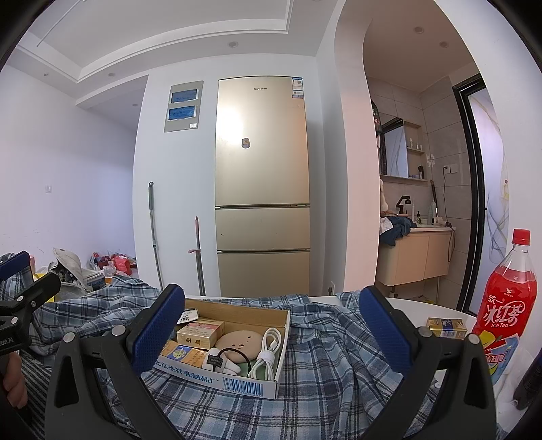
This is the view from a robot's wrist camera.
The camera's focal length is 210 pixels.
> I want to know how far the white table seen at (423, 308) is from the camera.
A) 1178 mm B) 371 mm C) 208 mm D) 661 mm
B
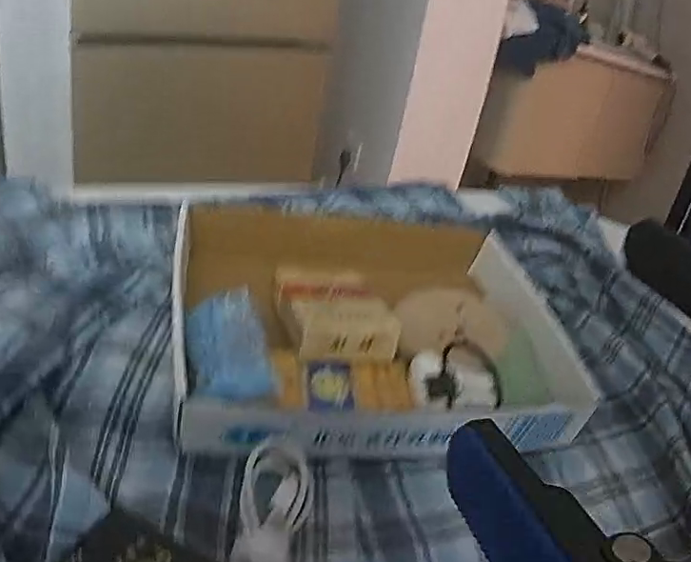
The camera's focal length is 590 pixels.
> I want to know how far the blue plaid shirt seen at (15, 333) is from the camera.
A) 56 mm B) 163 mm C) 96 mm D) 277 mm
D
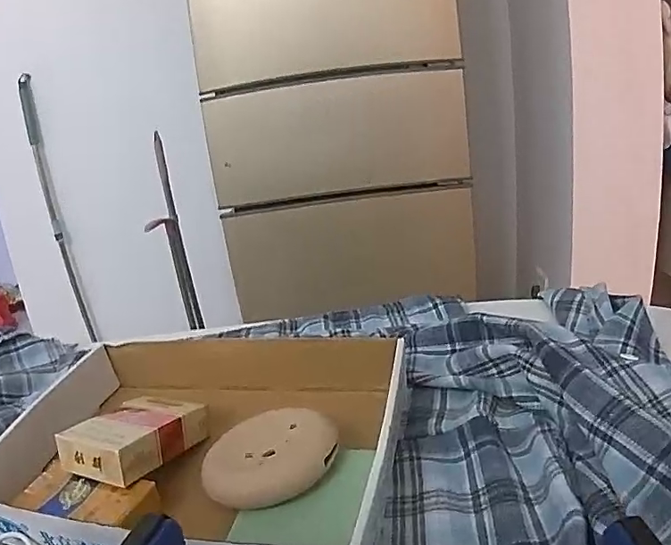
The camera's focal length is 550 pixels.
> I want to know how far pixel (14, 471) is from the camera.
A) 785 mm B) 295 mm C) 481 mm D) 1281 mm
B
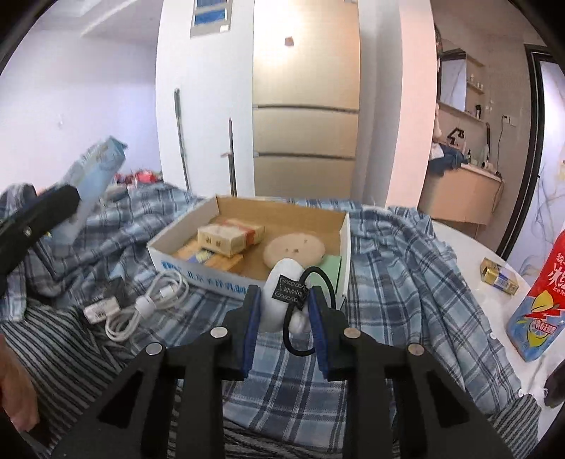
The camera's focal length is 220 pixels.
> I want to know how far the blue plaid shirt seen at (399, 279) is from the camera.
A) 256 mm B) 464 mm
A
